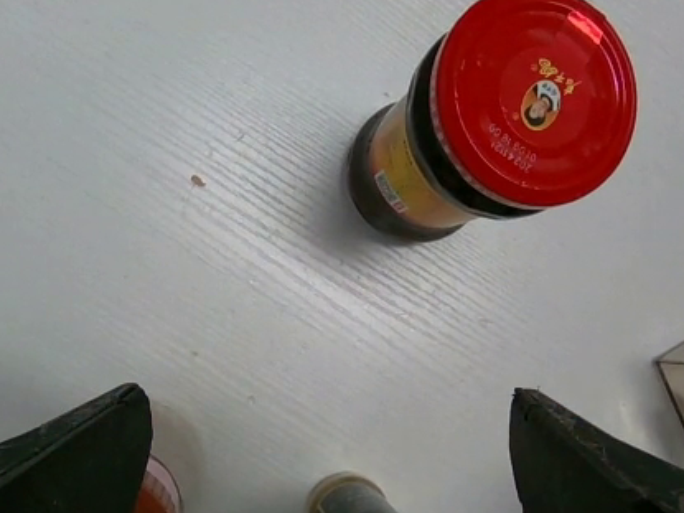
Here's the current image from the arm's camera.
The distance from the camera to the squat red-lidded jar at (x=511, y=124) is 7 in.
